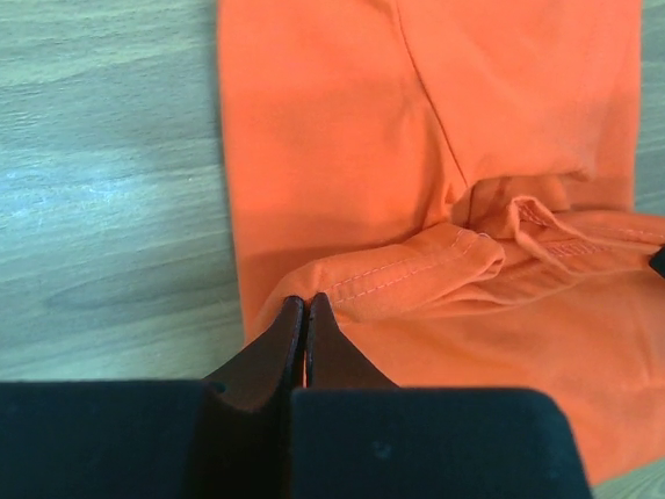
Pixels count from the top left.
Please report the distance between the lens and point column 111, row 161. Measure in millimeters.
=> 170 mm
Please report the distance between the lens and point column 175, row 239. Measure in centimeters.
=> 18.2 cm
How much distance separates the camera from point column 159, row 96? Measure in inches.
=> 6.7 in
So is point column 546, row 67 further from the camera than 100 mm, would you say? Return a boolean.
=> true
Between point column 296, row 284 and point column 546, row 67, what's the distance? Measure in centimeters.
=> 15.4 cm
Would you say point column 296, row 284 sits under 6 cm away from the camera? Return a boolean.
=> false
